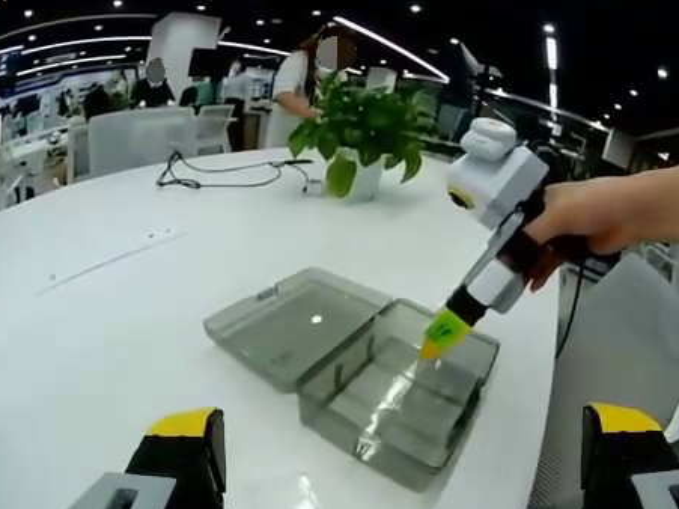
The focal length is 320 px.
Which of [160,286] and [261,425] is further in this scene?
[160,286]

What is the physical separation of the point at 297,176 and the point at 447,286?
620 mm

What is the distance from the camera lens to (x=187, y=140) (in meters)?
1.109

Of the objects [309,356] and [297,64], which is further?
[297,64]

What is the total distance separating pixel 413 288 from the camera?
1.419 feet

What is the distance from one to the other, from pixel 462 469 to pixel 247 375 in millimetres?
198

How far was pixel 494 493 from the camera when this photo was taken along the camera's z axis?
16.8 centimetres

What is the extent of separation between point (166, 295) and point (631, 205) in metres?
0.471

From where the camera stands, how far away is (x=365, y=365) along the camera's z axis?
287mm

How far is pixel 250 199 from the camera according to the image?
27.17 inches

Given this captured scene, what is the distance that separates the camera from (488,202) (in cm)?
21.5

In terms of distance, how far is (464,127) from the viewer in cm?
194.1

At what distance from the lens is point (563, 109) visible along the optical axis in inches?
149.51

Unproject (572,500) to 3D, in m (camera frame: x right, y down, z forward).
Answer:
(0.165, 0.189, 0.135)

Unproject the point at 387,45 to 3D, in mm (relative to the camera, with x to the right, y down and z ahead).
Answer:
(640, -3563, 4530)

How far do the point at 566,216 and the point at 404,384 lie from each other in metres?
0.203

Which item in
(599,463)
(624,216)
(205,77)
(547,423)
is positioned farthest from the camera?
(205,77)
